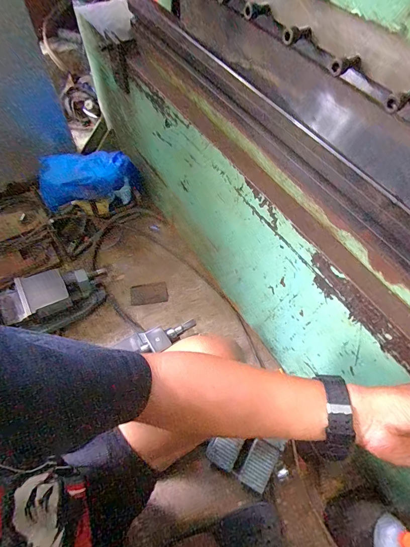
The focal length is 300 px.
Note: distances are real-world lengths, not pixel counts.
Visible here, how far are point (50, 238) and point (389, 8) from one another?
1.03 m

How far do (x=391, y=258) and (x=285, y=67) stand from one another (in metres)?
0.34

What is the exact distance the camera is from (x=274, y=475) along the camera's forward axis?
2.415 ft

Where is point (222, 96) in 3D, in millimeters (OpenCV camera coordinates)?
(36, -369, 627)

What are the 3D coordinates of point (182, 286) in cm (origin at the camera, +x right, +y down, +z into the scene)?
(-7.5, 4.3, 100.4)

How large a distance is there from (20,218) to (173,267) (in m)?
0.60

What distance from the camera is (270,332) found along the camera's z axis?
82.3 cm

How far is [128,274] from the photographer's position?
3.364ft

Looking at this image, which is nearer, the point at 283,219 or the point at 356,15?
the point at 356,15

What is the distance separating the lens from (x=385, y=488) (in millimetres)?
691

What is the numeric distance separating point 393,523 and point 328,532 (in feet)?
0.70

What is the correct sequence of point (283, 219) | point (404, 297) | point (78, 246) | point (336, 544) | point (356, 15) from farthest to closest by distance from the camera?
1. point (78, 246)
2. point (336, 544)
3. point (283, 219)
4. point (404, 297)
5. point (356, 15)

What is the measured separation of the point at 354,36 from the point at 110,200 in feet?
3.04

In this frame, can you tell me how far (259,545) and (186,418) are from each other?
55.7cm

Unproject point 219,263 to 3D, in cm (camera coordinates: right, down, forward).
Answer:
(4.3, -3.1, 91.0)

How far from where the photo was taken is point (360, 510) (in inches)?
27.69

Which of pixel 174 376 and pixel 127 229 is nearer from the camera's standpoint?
pixel 174 376

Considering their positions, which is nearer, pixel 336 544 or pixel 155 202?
pixel 336 544

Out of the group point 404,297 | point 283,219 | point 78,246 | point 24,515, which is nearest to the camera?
point 24,515

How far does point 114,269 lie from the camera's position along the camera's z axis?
1025 millimetres

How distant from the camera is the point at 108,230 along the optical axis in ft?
3.64

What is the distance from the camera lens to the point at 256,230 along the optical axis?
0.63 metres

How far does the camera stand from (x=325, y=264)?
506 mm
